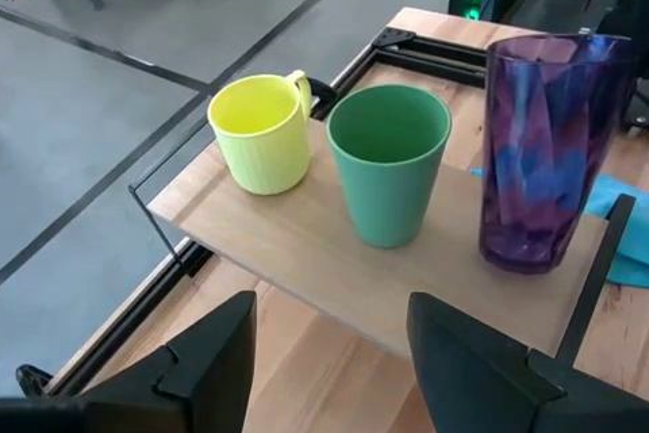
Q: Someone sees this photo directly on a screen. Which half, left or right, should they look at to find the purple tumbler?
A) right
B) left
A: A
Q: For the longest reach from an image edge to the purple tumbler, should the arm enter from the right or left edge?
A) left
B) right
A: A
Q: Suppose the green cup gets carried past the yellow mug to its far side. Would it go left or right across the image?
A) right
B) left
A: B
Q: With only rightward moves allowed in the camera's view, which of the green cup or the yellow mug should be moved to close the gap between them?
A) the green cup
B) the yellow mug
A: B
